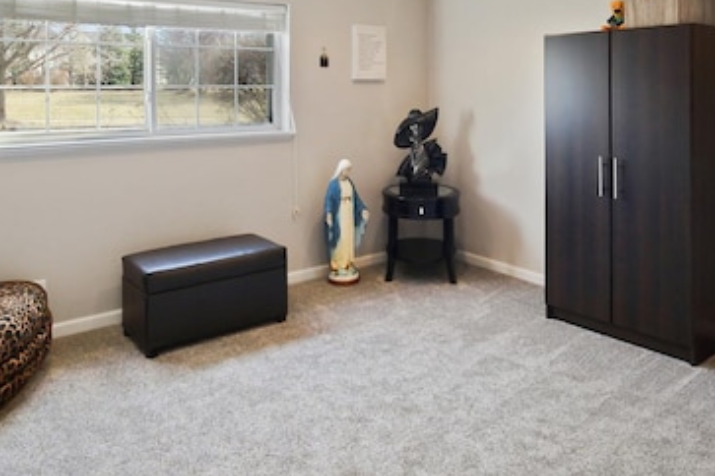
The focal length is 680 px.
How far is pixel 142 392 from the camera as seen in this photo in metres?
3.14

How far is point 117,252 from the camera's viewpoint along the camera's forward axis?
3.95 metres

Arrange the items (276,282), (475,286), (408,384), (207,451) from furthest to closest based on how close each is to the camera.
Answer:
1. (475,286)
2. (276,282)
3. (408,384)
4. (207,451)

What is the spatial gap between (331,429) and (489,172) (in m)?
2.75

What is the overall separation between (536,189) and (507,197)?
10.7 inches

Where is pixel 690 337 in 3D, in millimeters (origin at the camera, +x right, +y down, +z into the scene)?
(1635, 479, 3439)

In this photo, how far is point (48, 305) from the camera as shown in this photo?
3543mm

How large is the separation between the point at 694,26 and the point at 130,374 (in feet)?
10.5

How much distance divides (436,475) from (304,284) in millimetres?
2445

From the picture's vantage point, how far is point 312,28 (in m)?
4.60

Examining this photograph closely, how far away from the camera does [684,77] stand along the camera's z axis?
3274mm

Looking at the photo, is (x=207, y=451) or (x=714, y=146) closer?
(x=207, y=451)

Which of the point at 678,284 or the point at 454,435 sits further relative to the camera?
the point at 678,284

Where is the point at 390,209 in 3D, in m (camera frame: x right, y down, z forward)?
(0.23, -0.21, 4.78)

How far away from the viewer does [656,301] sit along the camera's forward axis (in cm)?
356

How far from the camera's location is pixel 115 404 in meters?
3.03

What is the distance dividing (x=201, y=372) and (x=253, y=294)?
65 cm

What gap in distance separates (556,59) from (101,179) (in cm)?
269

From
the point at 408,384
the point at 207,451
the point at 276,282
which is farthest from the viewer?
the point at 276,282

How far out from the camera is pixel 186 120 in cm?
425

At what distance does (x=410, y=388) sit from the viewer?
318 cm

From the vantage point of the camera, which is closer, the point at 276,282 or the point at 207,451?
the point at 207,451

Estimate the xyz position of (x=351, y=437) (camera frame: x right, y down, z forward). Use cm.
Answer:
(-2, 77, 275)
